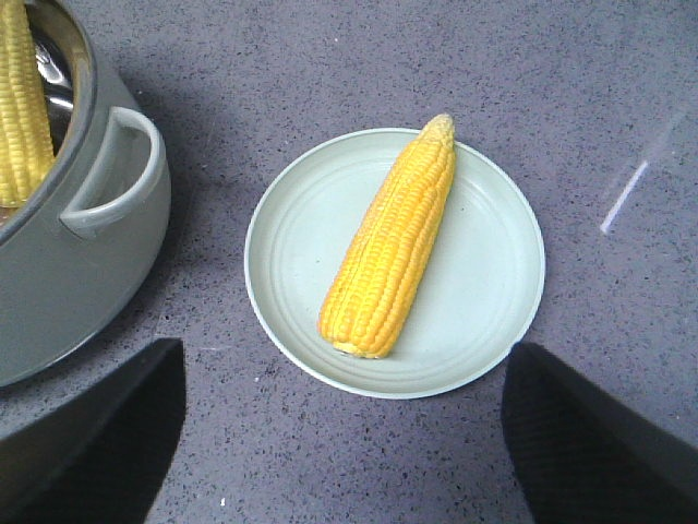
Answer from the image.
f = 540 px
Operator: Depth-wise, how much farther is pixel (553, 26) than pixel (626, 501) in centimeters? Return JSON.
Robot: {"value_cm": 41.6}
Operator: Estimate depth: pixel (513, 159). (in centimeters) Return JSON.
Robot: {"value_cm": 42.3}
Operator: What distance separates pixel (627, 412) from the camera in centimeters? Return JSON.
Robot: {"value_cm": 8.9}
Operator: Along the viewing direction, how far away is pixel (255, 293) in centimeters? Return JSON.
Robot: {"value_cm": 35.5}
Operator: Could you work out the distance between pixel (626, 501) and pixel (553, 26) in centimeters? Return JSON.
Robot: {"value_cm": 49.6}
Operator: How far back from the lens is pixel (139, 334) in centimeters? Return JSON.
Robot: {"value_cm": 37.2}
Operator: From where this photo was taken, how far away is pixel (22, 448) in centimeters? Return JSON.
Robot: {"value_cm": 7.4}
